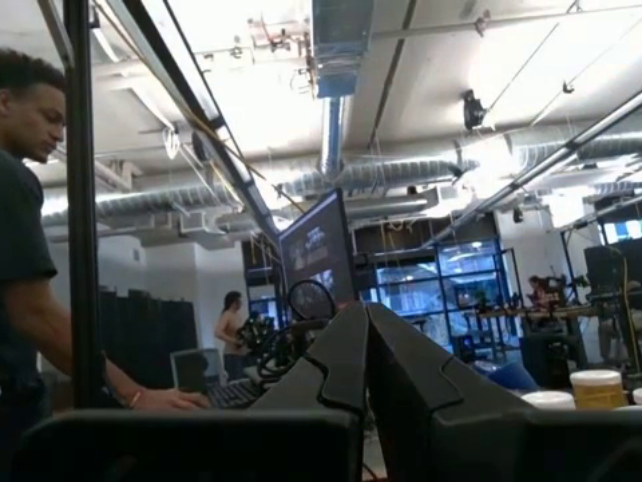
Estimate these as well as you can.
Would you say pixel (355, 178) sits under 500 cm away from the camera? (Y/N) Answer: Y
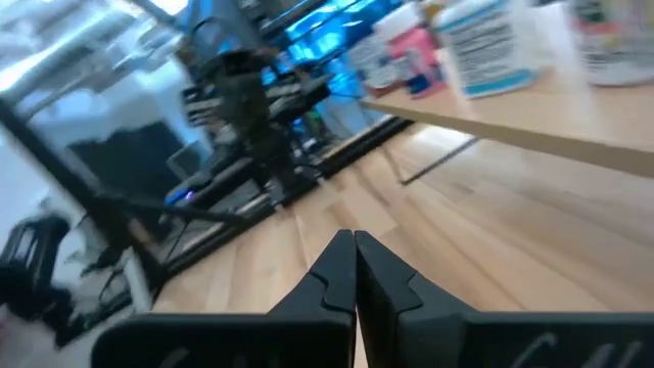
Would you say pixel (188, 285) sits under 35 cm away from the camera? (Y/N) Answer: N
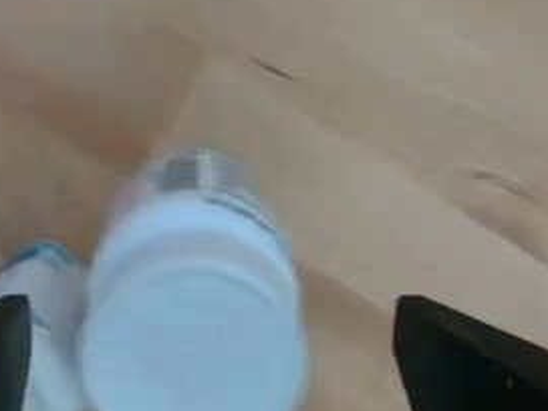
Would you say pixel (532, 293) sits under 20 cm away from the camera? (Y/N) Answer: N
